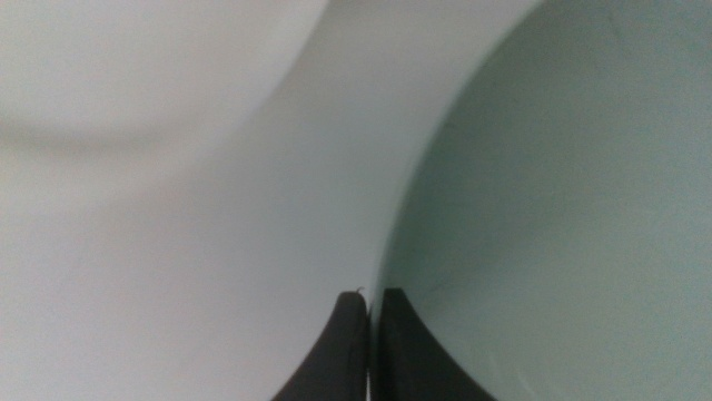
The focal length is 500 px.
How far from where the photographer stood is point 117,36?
15.4cm

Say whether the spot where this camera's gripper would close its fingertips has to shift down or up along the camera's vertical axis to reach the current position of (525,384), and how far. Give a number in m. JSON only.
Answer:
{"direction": "down", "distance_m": 0.023}

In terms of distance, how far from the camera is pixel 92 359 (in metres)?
0.166

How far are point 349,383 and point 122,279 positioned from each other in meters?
0.114

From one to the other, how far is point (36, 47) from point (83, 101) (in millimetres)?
21

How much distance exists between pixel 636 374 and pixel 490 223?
0.067 meters

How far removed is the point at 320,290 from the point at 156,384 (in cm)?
6.3

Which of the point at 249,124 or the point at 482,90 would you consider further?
the point at 249,124

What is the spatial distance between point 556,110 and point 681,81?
36 mm

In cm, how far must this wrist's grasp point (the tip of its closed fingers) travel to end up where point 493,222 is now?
4.8

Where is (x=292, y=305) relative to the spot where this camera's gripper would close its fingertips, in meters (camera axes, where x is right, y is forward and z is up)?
(-0.026, 0.055, -0.005)

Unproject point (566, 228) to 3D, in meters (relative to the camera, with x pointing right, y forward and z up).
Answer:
(0.060, 0.143, -0.008)

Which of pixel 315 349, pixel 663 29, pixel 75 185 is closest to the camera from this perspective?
pixel 315 349

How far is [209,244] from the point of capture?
168 millimetres

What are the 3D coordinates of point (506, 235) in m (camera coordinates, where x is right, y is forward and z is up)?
(0.042, 0.141, -0.010)

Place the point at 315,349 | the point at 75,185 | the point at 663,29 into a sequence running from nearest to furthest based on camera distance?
the point at 315,349
the point at 663,29
the point at 75,185

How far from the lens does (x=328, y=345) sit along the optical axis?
0.297 feet

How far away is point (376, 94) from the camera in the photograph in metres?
0.169

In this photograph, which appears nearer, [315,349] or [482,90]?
[315,349]

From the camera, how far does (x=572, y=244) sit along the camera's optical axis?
0.143 metres

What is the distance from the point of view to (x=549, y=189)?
0.141 m

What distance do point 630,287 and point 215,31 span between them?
14.6 cm

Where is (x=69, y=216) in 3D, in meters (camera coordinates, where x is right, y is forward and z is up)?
(-0.090, 0.160, -0.005)

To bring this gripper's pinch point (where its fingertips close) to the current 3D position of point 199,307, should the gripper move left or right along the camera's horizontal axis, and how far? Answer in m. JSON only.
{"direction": "left", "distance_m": 0.056}

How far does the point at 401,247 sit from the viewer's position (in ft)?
0.460

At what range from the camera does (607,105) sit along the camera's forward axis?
0.139 meters
